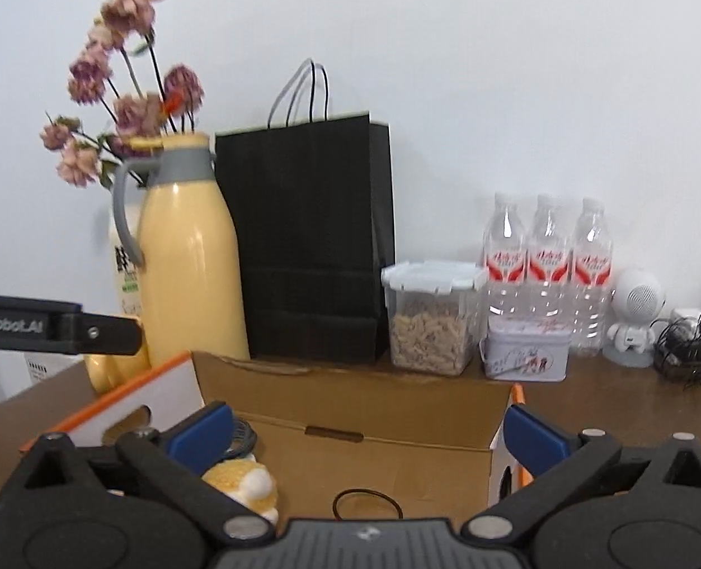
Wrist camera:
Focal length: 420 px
> How far do you reckon the spot at pixel (387, 382) is from the spot at pixel (268, 506) in cm? A rough figure will do. Tell me briefly.
roughly 15 centimeters
> Give the depth of the knitted toy located at (247, 485) relative to the camera. Measure in cm. A rough figure will do. Tell me briefly.
Depth: 24 centimeters.
> Quick one: depth of the spot at pixel (387, 382) in cm? A rough figure will do. Answer in a sentence.
The depth is 36 centimeters.
> Check which of the spot at pixel (109, 2) and the spot at pixel (659, 83) is farther from the camera. Tell me briefly.
The spot at pixel (659, 83), I'd say.
> How much more depth does the spot at pixel (193, 8) have than the spot at pixel (268, 506) in cm? A rough figure will do. Answer in a sentence.
I'd say 41 centimeters.
> What is the depth value of the spot at pixel (219, 40) in cm? A rough figure will do. Answer in a sentence.
It's roughly 66 centimeters from the lens.
